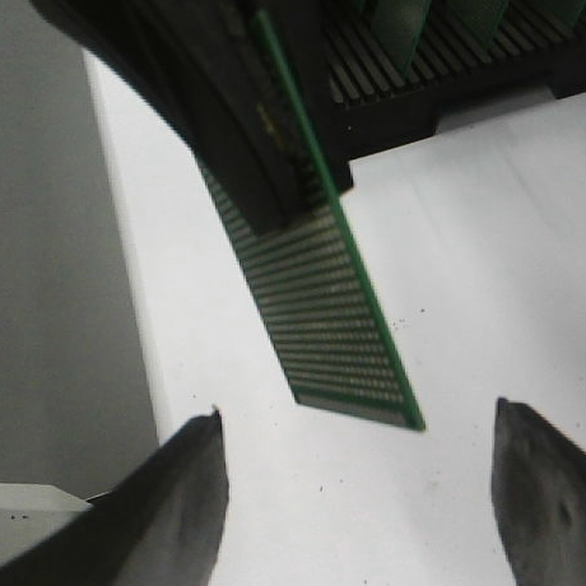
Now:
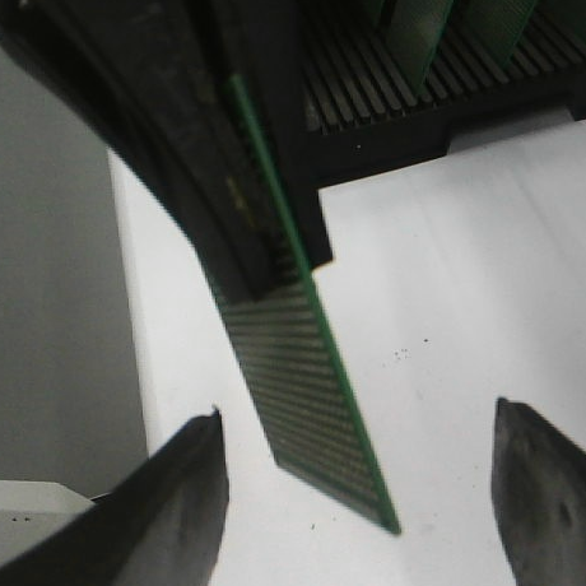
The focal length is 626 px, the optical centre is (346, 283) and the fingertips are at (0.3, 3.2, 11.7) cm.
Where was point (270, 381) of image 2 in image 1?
[293, 316]
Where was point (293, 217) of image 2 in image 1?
[318, 142]
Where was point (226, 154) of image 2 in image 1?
[255, 83]
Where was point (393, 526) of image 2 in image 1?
[417, 423]
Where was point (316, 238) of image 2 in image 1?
[338, 165]
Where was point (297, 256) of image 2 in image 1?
[323, 178]
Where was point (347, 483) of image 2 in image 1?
[372, 396]
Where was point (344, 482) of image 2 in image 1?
[370, 395]
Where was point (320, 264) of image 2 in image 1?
[344, 190]
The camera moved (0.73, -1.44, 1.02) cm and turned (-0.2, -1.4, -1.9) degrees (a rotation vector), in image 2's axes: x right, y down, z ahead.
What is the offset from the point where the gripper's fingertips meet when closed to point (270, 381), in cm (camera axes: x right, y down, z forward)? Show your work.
Match in image 1: (293, 316)
Lens distortion: small
With the camera's turn undone = (293, 316) rotated by (0.2, 1.4, 1.9) degrees = (307, 312)
Shift in y = 312 - 381 = -69 px
Pixels from centre = 312 - 283 = 29 px
Depth = (focal length * move down - pixels from centre * move ahead) / shift = (626 * (-1.44) - 29 * 1.02) / (-69) = (-901.44 - 29.58) / (-69) = -931.02 / (-69) = 13.5 cm
Right of the camera = (x - centre x) * depth / focal length = (270 - 346) * 13.5 / 626 = -1.6 cm
Down from the camera = (y - centre y) * depth / focal length = (381 - 283) * 13.5 / 626 = 2.1 cm
Offset = (right, down, depth) - fingertips = (-1.6, 2.1, 13.5) - (0.3, 3.2, 11.7) = (-1.9, -1.1, 1.8) cm
Would closing now pinch that exact spot? no
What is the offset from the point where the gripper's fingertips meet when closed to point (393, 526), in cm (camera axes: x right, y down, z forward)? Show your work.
Match in image 1: (417, 423)
Lens distortion: small
With the camera's turn undone = (417, 423) rotated by (0.2, 1.4, 1.9) degrees = (428, 424)
Shift in y = 424 - 526 = -102 px
Pixels from centre = 424 - 283 = 141 px
Depth = (focal length * move down - pixels from centre * move ahead) / shift = (626 * (-1.44) - 141 * 1.02) / (-102) = (-901.44 - 143.82) / (-102) = -1045.26 / (-102) = 10.2 cm
Right of the camera = (x - centre x) * depth / focal length = (393 - 346) * 10.2 / 626 = 0.8 cm
Down from the camera = (y - centre y) * depth / focal length = (526 - 283) * 10.2 / 626 = 4.0 cm
Offset = (right, down, depth) - fingertips = (0.8, 4.0, 10.2) - (0.3, 3.2, 11.7) = (0.5, 0.8, -1.5) cm
Would closing now pinch that exact spot? yes
